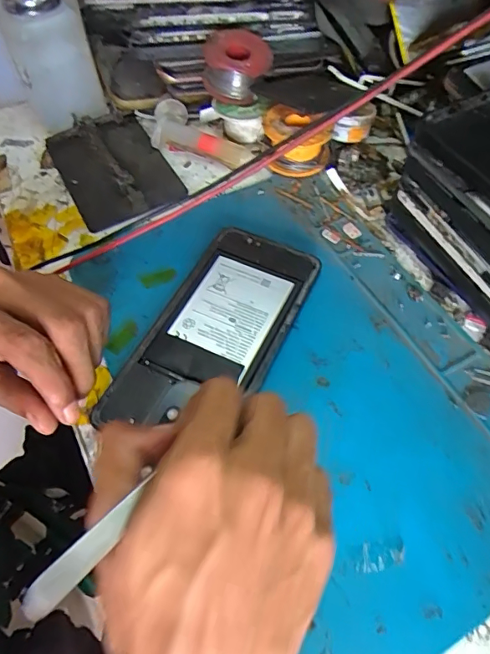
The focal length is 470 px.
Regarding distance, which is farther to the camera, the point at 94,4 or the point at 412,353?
the point at 94,4

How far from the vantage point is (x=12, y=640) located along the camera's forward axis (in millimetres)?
311

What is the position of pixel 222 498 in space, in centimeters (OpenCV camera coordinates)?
(-0.8, 5.8, 16.0)

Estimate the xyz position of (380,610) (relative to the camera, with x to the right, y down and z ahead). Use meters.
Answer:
(0.061, 0.127, 0.210)

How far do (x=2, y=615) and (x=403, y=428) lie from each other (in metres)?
0.29

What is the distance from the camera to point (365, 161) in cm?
37.6

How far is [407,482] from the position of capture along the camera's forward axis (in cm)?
24.1

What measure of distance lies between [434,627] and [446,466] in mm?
74

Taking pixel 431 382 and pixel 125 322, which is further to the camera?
pixel 125 322

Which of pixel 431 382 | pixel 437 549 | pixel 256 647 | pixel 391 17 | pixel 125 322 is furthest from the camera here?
pixel 391 17

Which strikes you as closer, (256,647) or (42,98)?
(256,647)

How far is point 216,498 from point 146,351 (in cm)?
13.2

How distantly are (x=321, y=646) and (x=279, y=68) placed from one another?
404 mm

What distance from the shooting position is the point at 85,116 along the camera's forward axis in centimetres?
39.9

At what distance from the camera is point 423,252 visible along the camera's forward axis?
31.6 centimetres

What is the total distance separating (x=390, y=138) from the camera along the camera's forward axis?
394mm

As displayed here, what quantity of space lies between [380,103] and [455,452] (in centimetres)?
29.5

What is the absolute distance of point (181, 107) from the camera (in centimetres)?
41.7

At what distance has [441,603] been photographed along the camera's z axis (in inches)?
8.31

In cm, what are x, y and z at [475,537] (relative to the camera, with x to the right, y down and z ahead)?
(11.0, 10.1, 22.5)

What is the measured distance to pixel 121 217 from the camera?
1.142 feet

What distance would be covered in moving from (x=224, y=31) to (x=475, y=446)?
0.35 metres

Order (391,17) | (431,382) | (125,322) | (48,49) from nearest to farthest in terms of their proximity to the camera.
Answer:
(431,382), (125,322), (48,49), (391,17)
